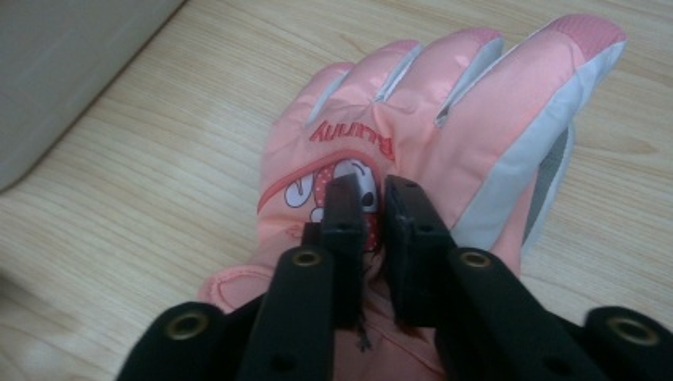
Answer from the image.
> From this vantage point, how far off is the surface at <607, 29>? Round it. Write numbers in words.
Four inches.
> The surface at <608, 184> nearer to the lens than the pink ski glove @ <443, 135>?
No.
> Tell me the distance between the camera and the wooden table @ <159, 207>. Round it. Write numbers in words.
Seven inches.
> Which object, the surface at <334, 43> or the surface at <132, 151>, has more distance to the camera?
The surface at <334, 43>.
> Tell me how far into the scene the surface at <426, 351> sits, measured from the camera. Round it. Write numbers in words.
Three inches.
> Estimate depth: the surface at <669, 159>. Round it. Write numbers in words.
Seven inches.
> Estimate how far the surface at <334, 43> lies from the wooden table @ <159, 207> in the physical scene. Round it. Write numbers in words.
Six inches.
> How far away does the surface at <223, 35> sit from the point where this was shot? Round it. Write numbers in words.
Nine inches.
